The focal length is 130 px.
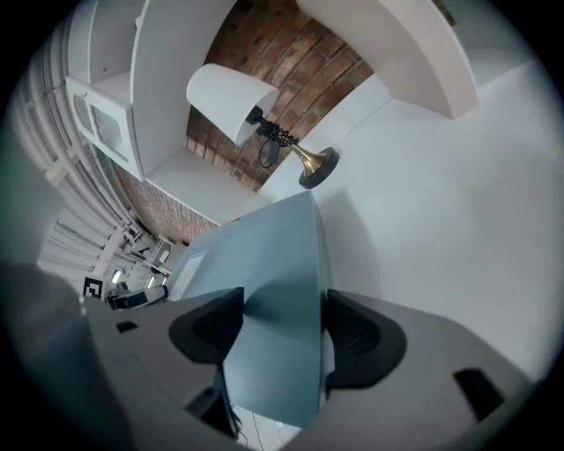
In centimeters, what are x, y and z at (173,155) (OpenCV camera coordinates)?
(-48.3, -30.3, 43.8)

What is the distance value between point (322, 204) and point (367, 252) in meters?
0.142

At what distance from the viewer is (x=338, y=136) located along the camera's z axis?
1.127 feet

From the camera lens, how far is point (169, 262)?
1795 millimetres

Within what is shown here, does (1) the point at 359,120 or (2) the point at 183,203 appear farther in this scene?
(2) the point at 183,203

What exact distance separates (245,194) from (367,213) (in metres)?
0.546

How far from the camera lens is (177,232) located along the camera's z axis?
1798 mm

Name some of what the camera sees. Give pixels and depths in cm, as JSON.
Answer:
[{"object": "box", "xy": [265, 256], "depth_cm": 11.7}]

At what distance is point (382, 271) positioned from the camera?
0.103m

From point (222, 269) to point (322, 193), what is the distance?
235 millimetres

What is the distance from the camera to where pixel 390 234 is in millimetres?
114

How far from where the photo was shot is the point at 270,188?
0.586 meters

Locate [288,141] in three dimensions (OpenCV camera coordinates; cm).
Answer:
(1.0, -20.2, 29.0)

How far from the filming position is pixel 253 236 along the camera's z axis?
13.9 centimetres

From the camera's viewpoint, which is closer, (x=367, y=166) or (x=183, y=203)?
(x=367, y=166)

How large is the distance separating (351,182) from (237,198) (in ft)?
1.586

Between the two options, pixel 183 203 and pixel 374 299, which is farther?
pixel 183 203

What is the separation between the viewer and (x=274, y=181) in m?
0.549
